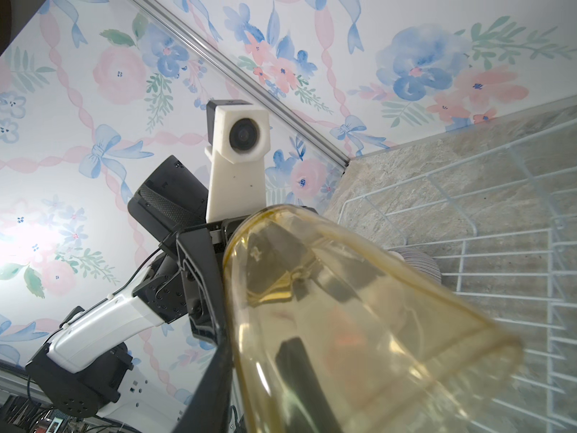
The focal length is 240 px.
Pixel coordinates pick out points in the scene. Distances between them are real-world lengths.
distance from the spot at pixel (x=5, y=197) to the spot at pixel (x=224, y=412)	83.6 centimeters.
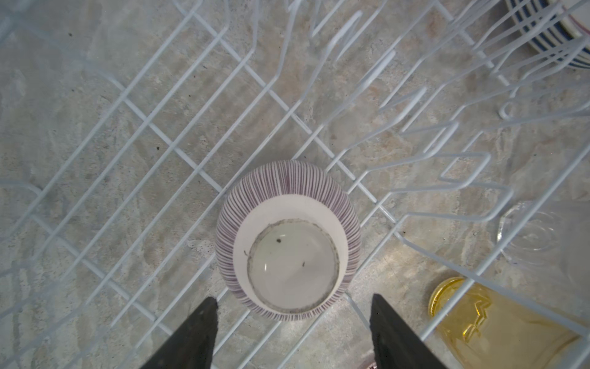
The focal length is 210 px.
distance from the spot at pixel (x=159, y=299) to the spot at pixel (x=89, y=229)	8.4 centimeters.
